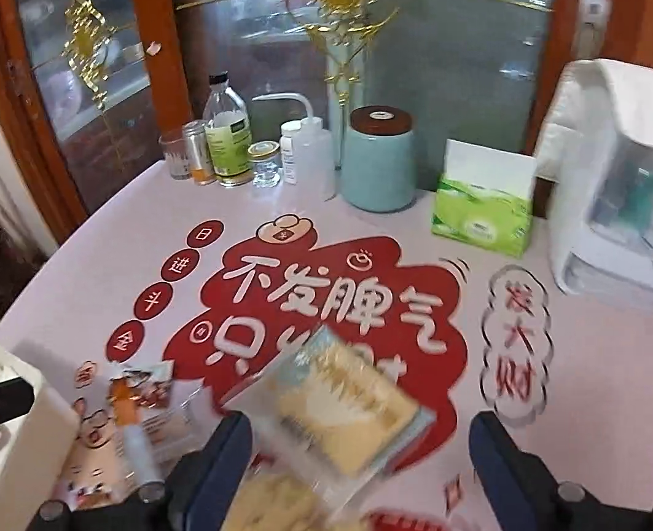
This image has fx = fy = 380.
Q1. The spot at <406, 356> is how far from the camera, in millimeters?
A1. 368 mm

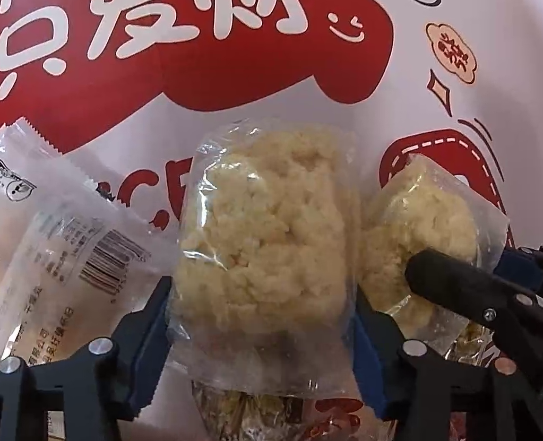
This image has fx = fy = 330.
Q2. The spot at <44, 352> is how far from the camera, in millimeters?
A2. 87 mm

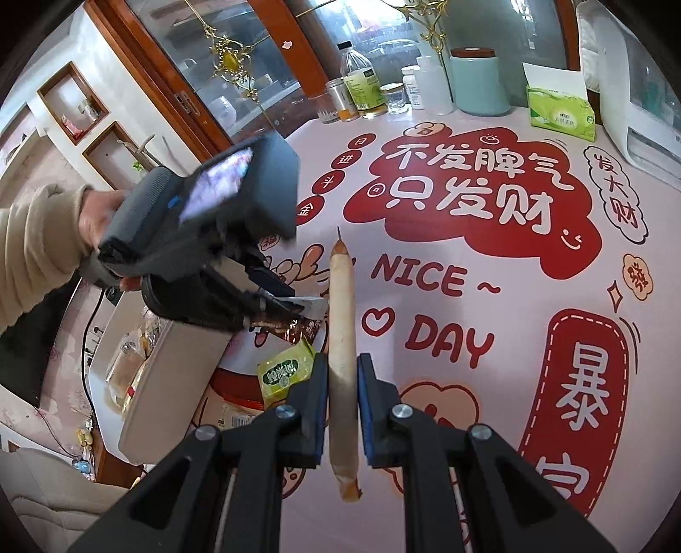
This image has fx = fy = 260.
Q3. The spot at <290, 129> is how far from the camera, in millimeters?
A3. 1411 mm

